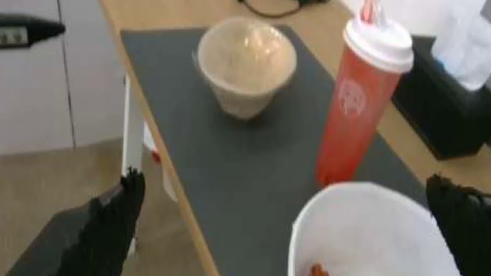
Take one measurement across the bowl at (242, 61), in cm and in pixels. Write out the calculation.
Physical span: about 14.9 cm
Edge pixels: (210, 29), (275, 94)
Apparent span = sqrt((275 - 210)^2 + (94 - 29)^2) = 92 px
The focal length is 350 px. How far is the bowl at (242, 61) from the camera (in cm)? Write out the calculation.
Depth = focal length * physical span / apparent span = 350 * 14.9 / 92 = 56.7 cm
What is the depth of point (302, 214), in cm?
35.2
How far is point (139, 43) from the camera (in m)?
0.610
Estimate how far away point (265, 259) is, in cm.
43.2
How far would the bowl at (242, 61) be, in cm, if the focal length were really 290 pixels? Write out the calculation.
Depth = focal length * physical span / apparent span = 290 * 14.9 / 92 = 47.0 cm
